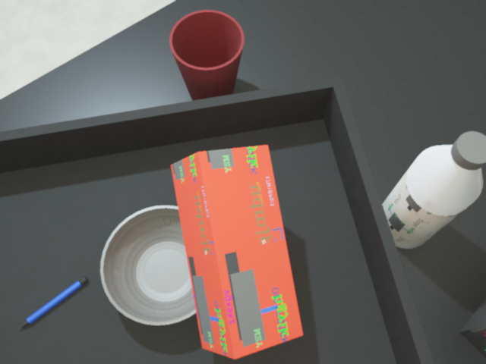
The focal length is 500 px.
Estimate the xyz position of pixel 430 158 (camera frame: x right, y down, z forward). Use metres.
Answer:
(0.170, -0.022, 0.449)

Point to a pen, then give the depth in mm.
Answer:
(55, 302), 535 mm

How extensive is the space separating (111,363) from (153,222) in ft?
0.504

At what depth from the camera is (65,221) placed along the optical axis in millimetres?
579

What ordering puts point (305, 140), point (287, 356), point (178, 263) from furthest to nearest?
point (305, 140)
point (178, 263)
point (287, 356)

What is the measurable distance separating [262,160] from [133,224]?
0.168 meters

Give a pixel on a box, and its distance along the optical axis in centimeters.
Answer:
[236, 250], 44.9 centimeters

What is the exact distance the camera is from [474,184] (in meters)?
0.435

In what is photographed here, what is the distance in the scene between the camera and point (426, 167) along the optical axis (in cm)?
45.0

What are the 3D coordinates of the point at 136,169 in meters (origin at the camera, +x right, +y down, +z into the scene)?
(-0.131, -0.015, 0.606)

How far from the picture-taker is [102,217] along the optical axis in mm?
582

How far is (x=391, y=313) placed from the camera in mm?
508

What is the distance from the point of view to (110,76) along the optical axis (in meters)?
0.664

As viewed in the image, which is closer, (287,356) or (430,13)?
(287,356)

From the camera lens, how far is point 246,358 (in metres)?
0.521

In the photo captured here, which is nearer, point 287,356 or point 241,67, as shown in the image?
point 287,356

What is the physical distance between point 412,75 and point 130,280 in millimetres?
450

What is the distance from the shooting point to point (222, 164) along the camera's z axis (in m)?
0.455

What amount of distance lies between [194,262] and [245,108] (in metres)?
0.196
